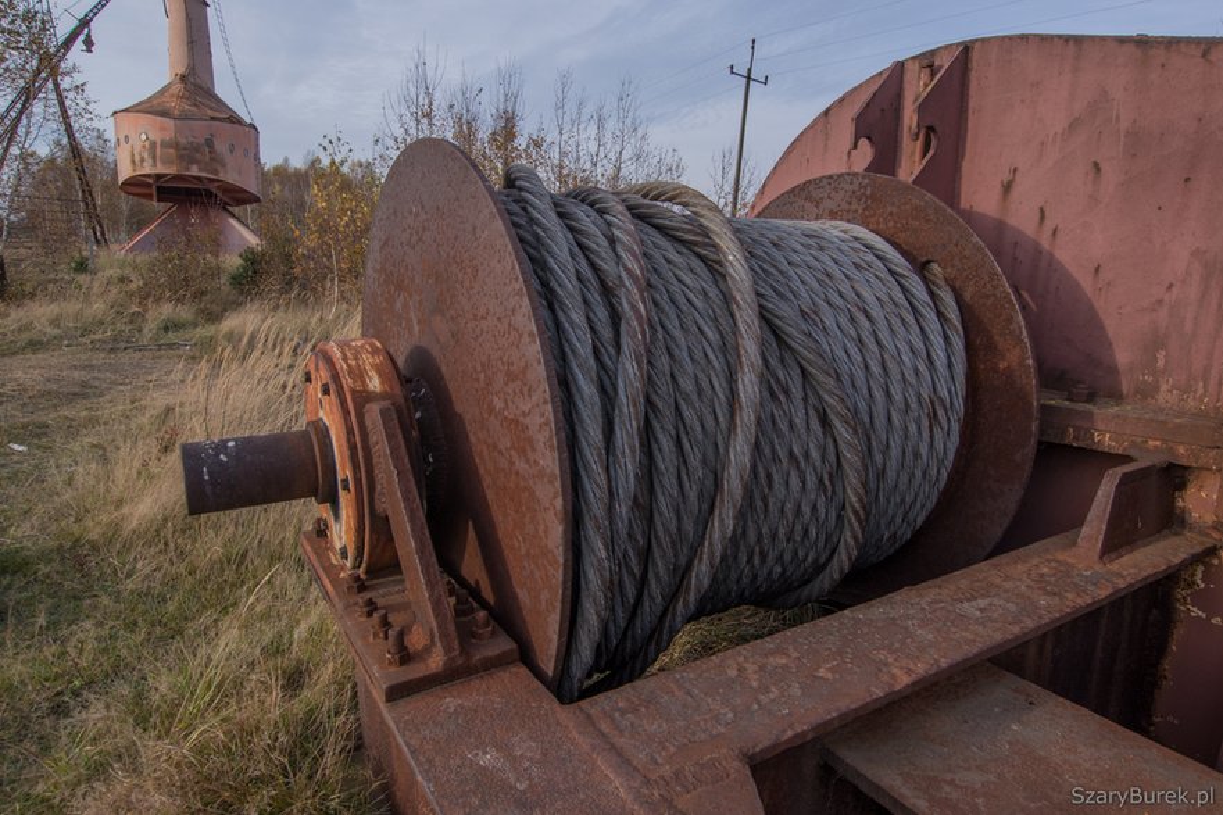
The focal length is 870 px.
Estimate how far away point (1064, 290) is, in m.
2.10
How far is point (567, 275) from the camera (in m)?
1.44
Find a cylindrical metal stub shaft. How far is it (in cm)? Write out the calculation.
Location: (256, 469)
Edges: (183, 479), (331, 463)
Span in the image = √((331 − 183)² + (479 − 463)²) = 149 px
Actual span ≈ 26.0 cm
Depth = focal length × actual span / span in the image = 870 × 26.0 / 149 = 151.8 cm
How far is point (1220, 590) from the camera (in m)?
1.82
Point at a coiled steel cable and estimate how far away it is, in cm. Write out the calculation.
Location: (730, 407)
Edges: (705, 199), (739, 603)
Span in the image = √((739 − 705)² + (603 − 199)²) = 405 px
Actual span ≈ 76.8 cm
Depth = focal length × actual span / span in the image = 870 × 76.8 / 405 = 165.0 cm
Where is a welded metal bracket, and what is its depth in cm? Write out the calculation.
Location: (410, 596)
Edges: (365, 407), (432, 685)
Span in the image = √((432 − 365)² + (685 − 407)²) = 286 px
Actual span ≈ 44.4 cm
Depth = focal length × actual span / span in the image = 870 × 44.4 / 286 = 135.1 cm
